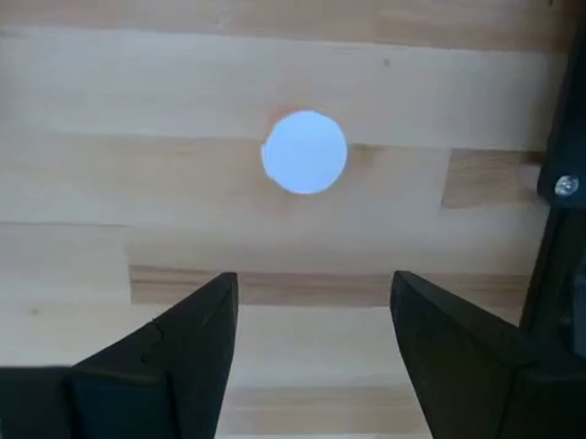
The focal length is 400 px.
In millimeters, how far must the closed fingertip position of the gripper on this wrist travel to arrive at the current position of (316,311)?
110

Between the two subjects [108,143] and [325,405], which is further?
[325,405]

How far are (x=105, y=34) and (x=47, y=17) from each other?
2.5 centimetres

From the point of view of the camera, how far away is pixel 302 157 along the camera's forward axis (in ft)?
0.41

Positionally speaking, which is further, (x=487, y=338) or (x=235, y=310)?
(x=235, y=310)

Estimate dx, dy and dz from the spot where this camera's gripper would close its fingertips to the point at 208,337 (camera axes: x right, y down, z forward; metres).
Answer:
(-0.023, 0.004, -0.033)

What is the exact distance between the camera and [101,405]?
0.132 ft

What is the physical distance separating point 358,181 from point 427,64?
2.39 inches

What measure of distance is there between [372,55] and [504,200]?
0.10 metres

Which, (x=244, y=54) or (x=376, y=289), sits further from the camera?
(x=376, y=289)

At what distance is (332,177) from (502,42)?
11.6 centimetres

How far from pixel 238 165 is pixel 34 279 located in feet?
0.40

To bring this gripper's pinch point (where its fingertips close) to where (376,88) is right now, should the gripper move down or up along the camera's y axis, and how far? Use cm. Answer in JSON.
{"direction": "up", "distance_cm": 7.9}

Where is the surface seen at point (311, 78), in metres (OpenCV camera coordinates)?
(0.008, -0.063, 0.178)

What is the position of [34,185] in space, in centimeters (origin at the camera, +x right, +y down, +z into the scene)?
(-12.4, -1.6, 18.3)

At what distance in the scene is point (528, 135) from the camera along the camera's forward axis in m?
0.19

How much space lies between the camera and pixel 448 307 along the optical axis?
8.2 centimetres

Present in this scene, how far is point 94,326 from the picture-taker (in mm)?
207

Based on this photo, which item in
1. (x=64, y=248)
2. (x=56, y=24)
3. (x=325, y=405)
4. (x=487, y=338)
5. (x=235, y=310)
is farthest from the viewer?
(x=325, y=405)

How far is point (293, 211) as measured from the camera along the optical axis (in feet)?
0.65

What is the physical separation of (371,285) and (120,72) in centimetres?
16.0

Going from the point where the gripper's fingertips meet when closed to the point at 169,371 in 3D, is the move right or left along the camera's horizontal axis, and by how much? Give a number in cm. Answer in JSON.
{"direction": "left", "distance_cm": 2.5}

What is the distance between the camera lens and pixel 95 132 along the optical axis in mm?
178

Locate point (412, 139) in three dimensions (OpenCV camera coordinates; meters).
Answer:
(0.056, -0.038, 0.190)

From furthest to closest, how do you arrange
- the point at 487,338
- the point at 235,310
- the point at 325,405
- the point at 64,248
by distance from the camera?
the point at 325,405, the point at 64,248, the point at 235,310, the point at 487,338

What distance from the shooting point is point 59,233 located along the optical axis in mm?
191

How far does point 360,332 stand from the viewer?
0.723 feet
